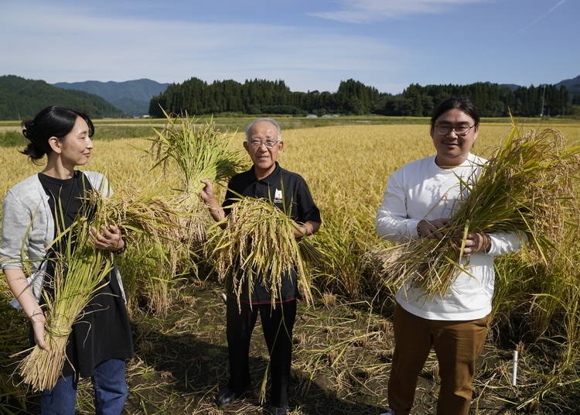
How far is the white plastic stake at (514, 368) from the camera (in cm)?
241.8
